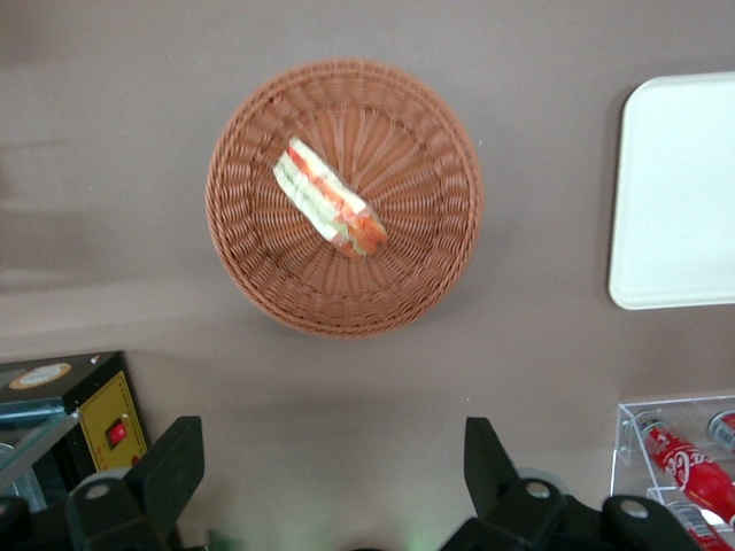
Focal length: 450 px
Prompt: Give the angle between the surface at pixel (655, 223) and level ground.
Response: 0 deg.

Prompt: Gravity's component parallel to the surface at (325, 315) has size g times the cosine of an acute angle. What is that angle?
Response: 27 deg.

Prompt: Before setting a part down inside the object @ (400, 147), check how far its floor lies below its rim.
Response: 4.5cm.

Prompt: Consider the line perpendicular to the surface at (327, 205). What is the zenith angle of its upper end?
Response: 44 deg.

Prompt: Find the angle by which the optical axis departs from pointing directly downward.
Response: 15 deg.

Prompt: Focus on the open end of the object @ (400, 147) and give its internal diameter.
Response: 27.3cm.

